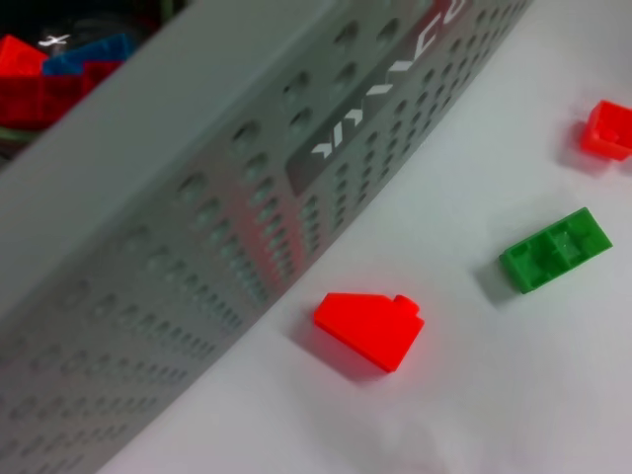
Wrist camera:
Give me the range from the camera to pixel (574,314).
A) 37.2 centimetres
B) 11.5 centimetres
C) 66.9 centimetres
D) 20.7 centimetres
D
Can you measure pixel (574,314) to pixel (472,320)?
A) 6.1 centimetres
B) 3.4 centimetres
B
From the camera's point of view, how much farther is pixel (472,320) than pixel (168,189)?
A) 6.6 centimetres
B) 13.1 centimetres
B
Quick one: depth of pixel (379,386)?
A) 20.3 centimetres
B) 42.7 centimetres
A
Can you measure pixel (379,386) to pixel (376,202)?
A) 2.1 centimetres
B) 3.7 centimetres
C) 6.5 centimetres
C
